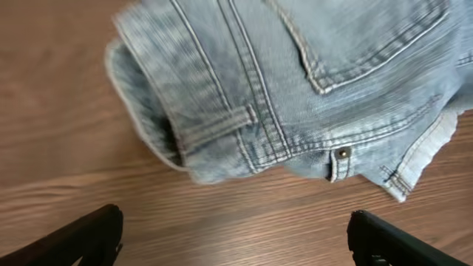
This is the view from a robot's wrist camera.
The denim: still ahead of the fingertips after they advance 34 millimetres in the direction they face? Answer: yes
To aim at the denim, where should the TCP go, across and up or down? Answer: Move 49 millimetres to the right and 34 millimetres up to align with the denim.
